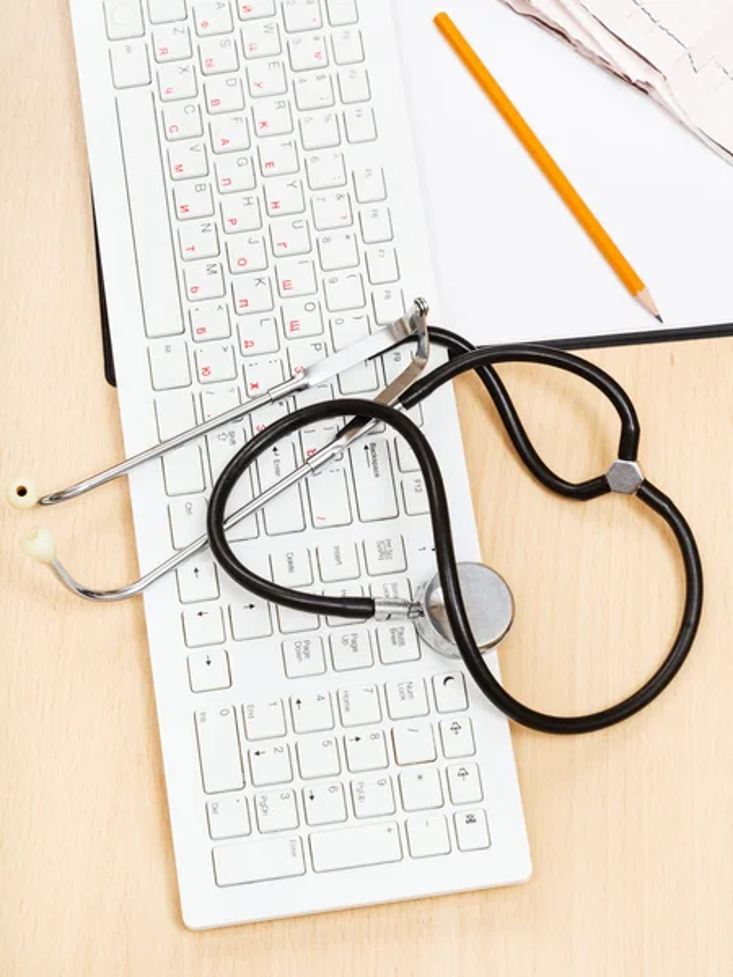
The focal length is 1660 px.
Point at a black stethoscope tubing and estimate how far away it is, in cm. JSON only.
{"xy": [442, 515], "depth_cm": 67.1}
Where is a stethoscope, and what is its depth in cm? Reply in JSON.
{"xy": [452, 588], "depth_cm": 66.0}
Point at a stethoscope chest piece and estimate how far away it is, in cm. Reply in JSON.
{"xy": [478, 609], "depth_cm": 68.5}
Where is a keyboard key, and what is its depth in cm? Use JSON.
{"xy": [219, 749], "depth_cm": 68.9}
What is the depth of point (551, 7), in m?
0.769
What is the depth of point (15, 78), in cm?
75.3
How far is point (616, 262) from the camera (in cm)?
74.1
